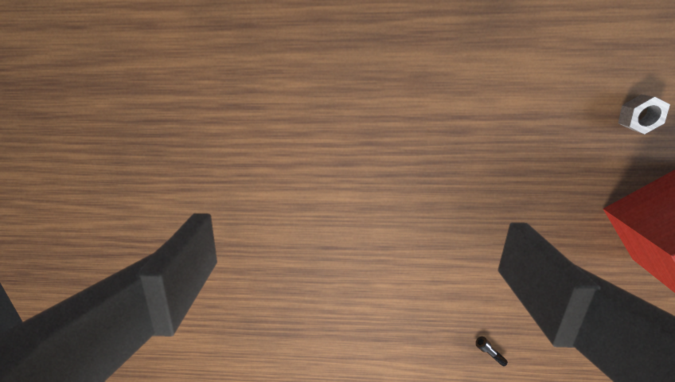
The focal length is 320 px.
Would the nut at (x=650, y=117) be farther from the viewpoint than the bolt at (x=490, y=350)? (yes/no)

no

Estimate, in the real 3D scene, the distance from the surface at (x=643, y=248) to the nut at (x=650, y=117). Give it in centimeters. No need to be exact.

approx. 7 cm

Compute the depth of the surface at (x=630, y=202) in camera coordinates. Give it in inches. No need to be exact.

approx. 7 in

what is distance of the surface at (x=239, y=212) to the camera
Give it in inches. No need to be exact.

approx. 8 in

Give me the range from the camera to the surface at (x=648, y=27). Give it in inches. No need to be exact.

approx. 6 in

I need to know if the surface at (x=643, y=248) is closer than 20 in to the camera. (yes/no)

yes

